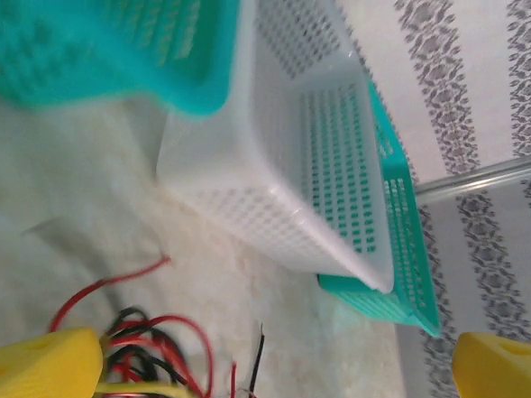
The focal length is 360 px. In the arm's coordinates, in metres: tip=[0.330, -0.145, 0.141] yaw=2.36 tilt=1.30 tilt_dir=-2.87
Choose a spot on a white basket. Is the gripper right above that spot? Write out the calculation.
White basket: pixel (274, 171)
Spot straight below the gripper: (5, 375)
Gap right in the image ≈ 0.037 m
Gap up in the image ≈ 0.093 m
Image right, in the arm's axes = (cos(yaw), sin(yaw)) = (cos(2.36), sin(2.36)) = (-0.710, 0.704)
Image up, in the arm's axes = (-sin(yaw), cos(yaw)) = (-0.704, -0.710)
Move = gap right × image right + gap up × image up = 0.037 × (-0.710, 0.704) + 0.093 × (-0.704, -0.710) = (-0.092, -0.040) m
New position = tip + move = (0.330, -0.145) + (-0.092, -0.040) = (0.238, -0.185) m
Length of the move = √((-0.092)² + (-0.040)²) = 0.100 m
Lined up (within 0.02 m)? 0.100 ≥ 0.02, so no
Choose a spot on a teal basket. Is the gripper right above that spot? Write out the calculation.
Teal basket: pixel (410, 304)
Spot straight below the gripper: (5, 375)
Gap right in the image ≈ 0.326 m
Gap up in the image ≈ 0.104 m
Image right, in the arm's axes = (cos(yaw), sin(yaw)) = (cos(2.36), sin(2.36)) = (-0.710, 0.704)
Image up, in the arm's axes = (-sin(yaw), cos(yaw)) = (-0.704, -0.710)
Move = gap right × image right + gap up × image up = 0.326 × (-0.710, 0.704) + 0.104 × (-0.704, -0.710) = (-0.305, 0.156) m
New position = tip + move = (0.330, -0.145) + (-0.305, 0.156) = (0.025, 0.011) m
Length of the move = √((-0.305)² + 0.156²) = 0.343 m
Lined up (within 0.02 m)? 0.343 ≥ 0.02, so no
